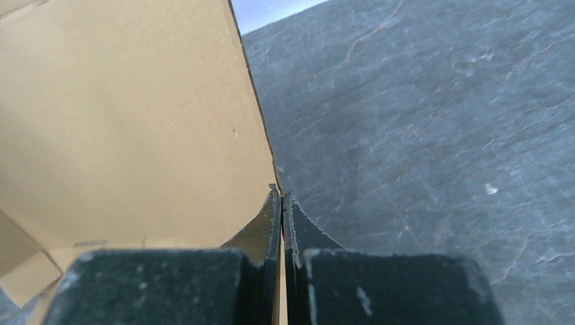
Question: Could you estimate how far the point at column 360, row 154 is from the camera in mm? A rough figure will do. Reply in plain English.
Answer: Looks like 306 mm.

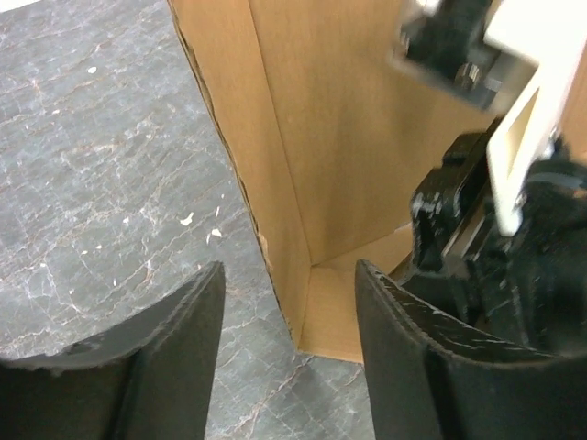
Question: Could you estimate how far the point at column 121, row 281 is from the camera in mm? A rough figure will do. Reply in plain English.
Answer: Looks like 266 mm.

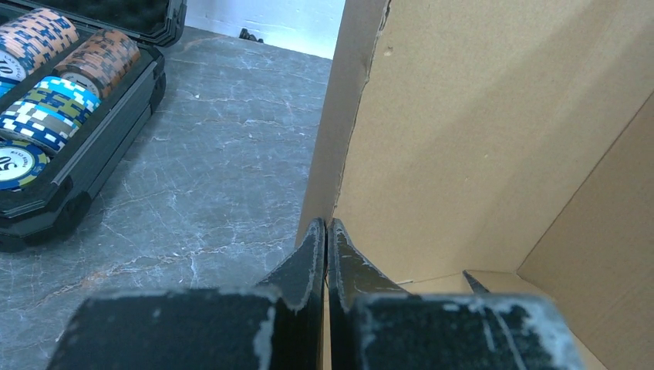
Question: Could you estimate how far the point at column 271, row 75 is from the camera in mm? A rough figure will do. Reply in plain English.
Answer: Looks like 440 mm.

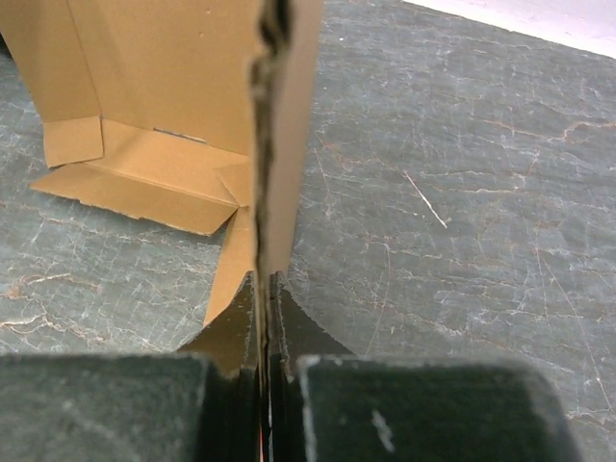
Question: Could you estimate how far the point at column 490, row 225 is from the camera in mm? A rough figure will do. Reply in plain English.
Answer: Looks like 375 mm.

